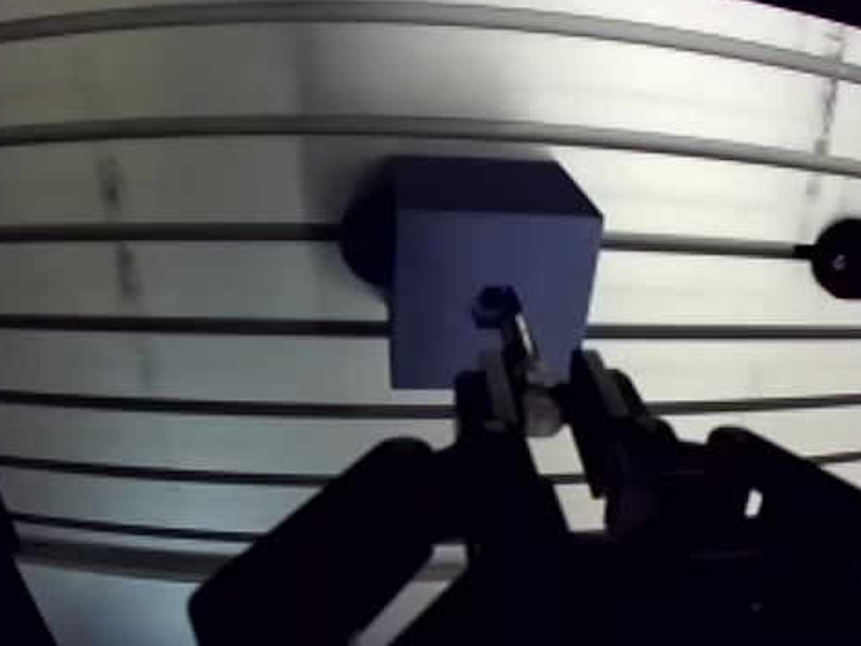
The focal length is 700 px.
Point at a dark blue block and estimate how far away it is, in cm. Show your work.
Location: (499, 224)
Opposite edges: (394, 273), (592, 273)
Apparent size = 592 - 394 = 198 px
Real size ~ 7.3 cm
Depth = focal length * real size / apparent size = 700 * 7.3 / 198 = 25.8 cm
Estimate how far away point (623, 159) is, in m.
0.31
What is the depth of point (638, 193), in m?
0.31
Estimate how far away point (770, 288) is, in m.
0.34
